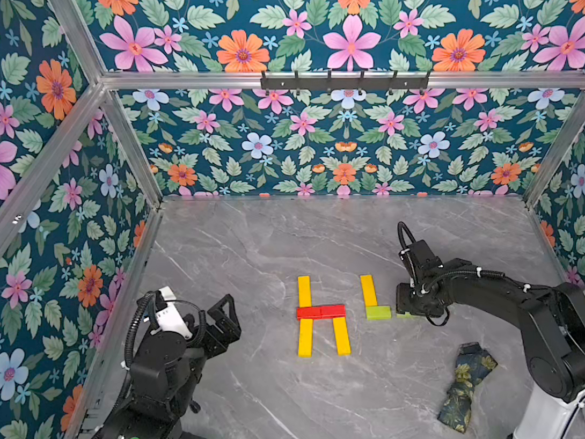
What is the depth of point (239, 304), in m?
0.998
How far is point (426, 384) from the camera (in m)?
0.871
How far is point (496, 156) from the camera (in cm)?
115.4
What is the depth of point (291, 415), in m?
0.833
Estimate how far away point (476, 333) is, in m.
0.951
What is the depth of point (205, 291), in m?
1.021
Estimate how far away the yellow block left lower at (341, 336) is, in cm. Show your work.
Endpoints: (337, 317), (345, 356)
Actual size ≈ 9.2 cm
Size in pixels = √((345 - 337)² + (356 - 317)²) = 40 px
Focal length ≈ 390 px
Depth = focal length × actual size / size in pixels = 390 × 9.2 / 40 = 89.7 cm
